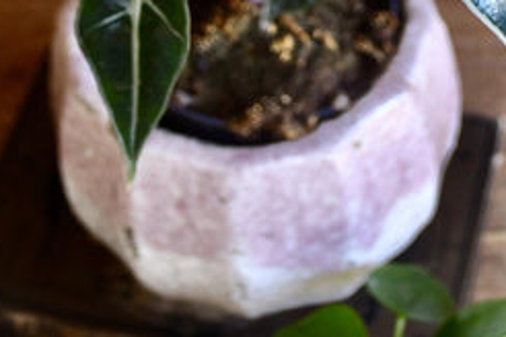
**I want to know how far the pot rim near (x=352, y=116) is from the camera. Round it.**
70 centimetres

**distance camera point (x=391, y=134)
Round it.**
70 centimetres

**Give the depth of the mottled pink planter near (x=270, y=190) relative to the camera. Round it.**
69 centimetres

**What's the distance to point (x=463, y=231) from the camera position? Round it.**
76 centimetres

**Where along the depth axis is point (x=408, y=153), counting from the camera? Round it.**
71 centimetres

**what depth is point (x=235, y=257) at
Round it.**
70 centimetres

